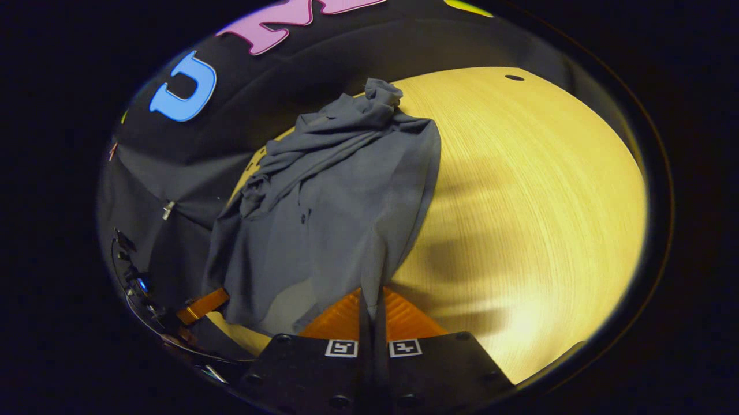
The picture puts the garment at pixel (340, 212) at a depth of 228 mm.
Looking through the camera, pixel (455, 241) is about 150 mm away.
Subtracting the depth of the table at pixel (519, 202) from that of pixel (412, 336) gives -59 mm.
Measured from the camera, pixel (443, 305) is 125 mm away.
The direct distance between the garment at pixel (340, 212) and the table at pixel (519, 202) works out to 201 mm.
